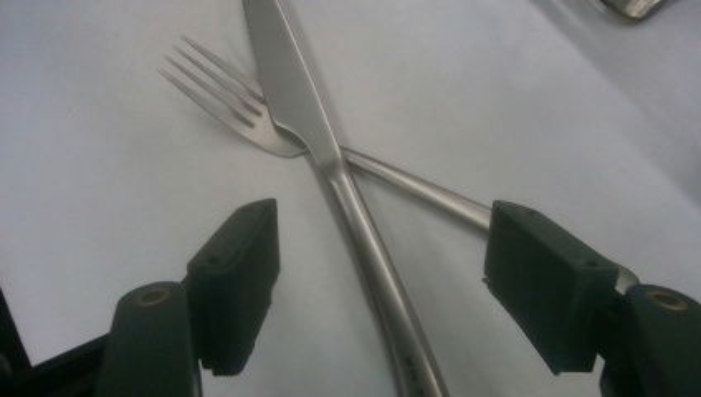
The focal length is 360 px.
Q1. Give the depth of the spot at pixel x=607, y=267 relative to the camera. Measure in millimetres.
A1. 65

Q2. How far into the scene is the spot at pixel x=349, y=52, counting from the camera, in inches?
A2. 6.3

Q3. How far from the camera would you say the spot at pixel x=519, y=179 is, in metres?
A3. 0.142

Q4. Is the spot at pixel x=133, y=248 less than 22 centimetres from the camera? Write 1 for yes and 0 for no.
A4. 1

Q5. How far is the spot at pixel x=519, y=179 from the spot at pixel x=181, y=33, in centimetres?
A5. 16.5

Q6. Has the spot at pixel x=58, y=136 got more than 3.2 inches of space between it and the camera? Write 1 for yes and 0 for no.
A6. 1

